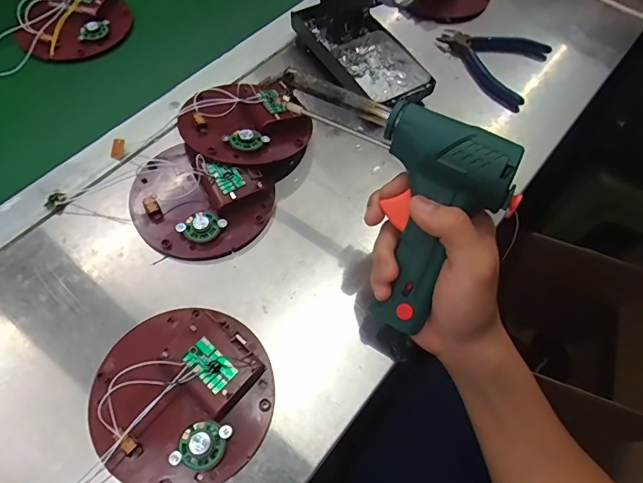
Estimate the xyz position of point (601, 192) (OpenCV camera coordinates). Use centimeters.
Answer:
(52.6, -9.2, 83.3)

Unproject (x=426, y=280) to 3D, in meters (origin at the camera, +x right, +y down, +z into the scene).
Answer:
(0.070, 0.026, 0.294)

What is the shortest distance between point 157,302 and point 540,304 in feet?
3.507

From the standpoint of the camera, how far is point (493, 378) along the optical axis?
0.982 feet

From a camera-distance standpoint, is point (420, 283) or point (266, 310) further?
point (266, 310)

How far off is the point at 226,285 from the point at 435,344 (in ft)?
0.550

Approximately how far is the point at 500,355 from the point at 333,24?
380mm

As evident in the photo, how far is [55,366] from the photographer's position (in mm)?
313

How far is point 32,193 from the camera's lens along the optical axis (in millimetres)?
383

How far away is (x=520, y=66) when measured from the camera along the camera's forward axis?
0.521m

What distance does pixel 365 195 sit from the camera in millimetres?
405

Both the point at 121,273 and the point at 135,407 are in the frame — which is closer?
the point at 135,407

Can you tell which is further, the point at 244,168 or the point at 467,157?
the point at 244,168

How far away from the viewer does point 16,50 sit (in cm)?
47.0

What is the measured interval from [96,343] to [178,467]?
0.366 feet

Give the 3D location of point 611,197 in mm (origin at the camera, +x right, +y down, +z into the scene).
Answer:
(542, -81, 828)

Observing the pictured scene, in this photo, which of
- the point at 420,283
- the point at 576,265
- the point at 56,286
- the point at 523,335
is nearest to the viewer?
the point at 420,283

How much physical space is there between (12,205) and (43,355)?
0.143m

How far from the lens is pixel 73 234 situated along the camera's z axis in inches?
14.44

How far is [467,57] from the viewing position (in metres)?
0.517

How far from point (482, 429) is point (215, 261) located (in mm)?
248

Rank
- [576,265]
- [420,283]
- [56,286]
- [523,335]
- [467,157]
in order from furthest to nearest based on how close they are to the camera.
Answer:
[523,335] → [576,265] → [56,286] → [420,283] → [467,157]

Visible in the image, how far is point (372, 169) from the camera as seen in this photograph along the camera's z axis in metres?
0.422
